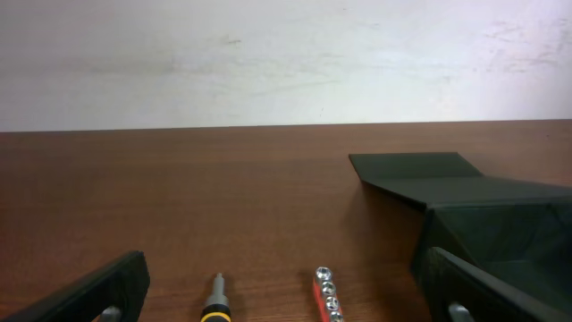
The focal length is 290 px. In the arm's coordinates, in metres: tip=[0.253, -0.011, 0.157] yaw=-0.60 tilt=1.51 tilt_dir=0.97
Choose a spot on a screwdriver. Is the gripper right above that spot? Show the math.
Screwdriver: at (219, 309)
Going straight down, the gripper lands: below the image
Offset right in the image ~ -0.052 m
Offset up in the image ~ 0.082 m
Image right, in the arm's axes = (cos(yaw), sin(yaw)) = (cos(-0.60), sin(-0.60)) = (0.825, -0.565)
Image up, in the arm's axes = (-sin(yaw), cos(yaw)) = (0.565, 0.825)
Move = offset right * image right + offset up * image up = -0.052 * (0.825, -0.565) + 0.082 * (0.565, 0.825) = (0.003, 0.097) m
New position = tip + move = (0.253, -0.011) + (0.003, 0.097) = (0.256, 0.086) m
Distance to move = sqrt(0.003**2 + 0.097**2) = 0.097 m
Lined up (within 0.02 m)? 0.097 >= 0.02, so no
